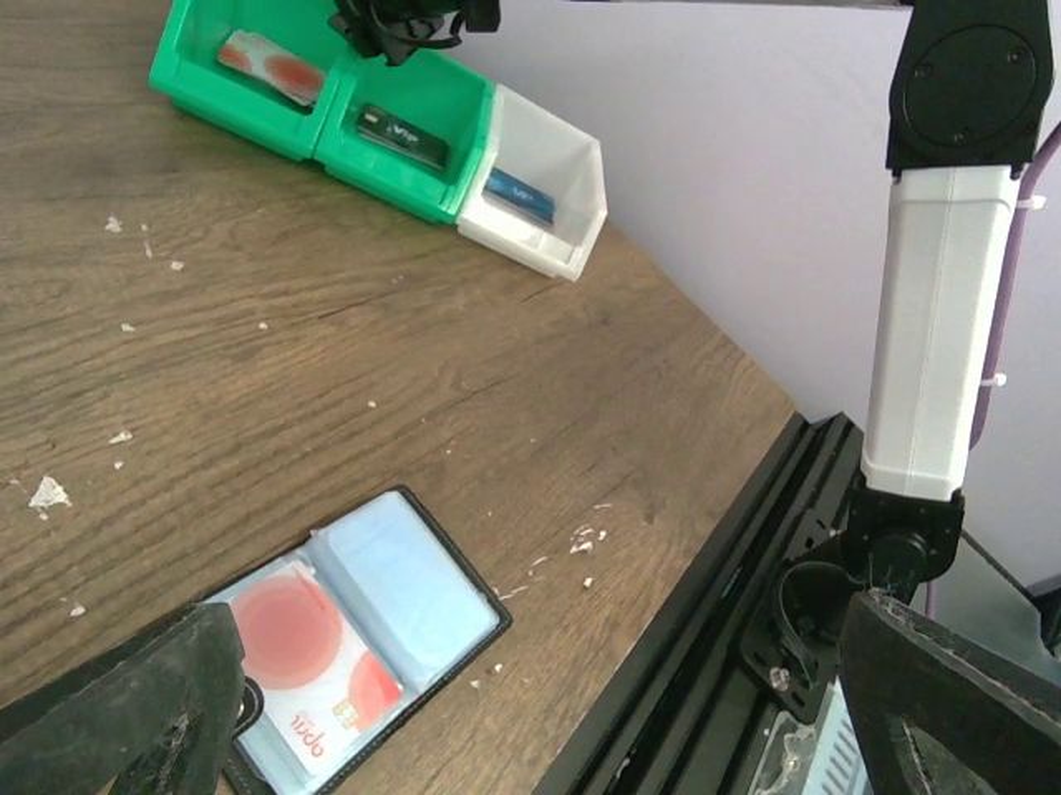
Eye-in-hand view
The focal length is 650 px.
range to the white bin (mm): 666
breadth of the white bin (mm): 119
